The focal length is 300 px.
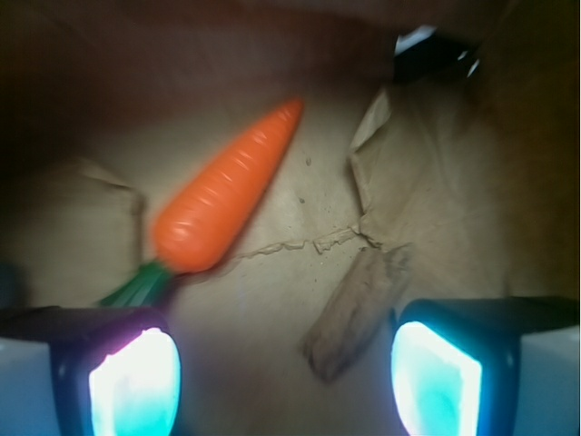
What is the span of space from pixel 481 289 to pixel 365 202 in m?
0.076

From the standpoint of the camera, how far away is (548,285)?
13.0cm

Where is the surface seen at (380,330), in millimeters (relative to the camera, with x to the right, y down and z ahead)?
(47, 48, 133)

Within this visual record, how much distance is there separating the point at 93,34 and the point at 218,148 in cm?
6.3

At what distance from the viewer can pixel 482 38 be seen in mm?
98

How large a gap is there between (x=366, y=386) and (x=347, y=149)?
11.0cm

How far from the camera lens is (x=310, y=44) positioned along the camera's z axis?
0.438ft

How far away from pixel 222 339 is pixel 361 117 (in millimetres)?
124

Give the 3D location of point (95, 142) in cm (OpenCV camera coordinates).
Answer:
(-7.9, -3.5, 12.8)

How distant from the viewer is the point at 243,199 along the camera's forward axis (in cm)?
12.4

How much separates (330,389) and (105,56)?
0.163 m

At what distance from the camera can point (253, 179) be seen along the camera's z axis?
0.126 meters

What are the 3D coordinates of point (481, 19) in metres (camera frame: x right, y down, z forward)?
(0.069, -0.068, 0.091)

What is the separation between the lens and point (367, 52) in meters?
0.143

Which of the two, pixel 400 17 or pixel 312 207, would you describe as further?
pixel 312 207

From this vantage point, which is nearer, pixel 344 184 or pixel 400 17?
pixel 400 17

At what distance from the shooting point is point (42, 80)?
105 millimetres

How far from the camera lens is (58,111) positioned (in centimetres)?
11.8

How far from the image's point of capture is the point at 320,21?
0.122m

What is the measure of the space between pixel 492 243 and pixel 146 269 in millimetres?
164
